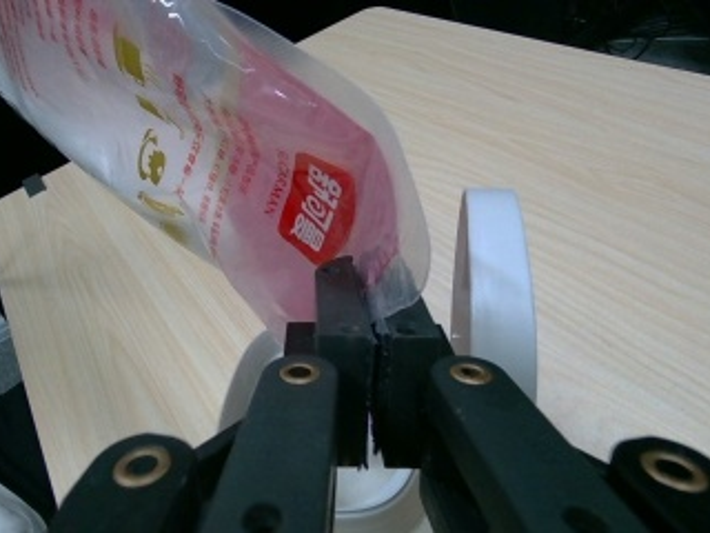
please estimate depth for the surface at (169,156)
Around 13.1 cm.
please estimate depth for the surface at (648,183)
Around 36.7 cm.
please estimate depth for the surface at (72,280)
Around 40.2 cm.
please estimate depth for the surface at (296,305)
Around 13.3 cm.
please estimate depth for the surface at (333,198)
Around 11.0 cm.
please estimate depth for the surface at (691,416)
Around 25.2 cm.
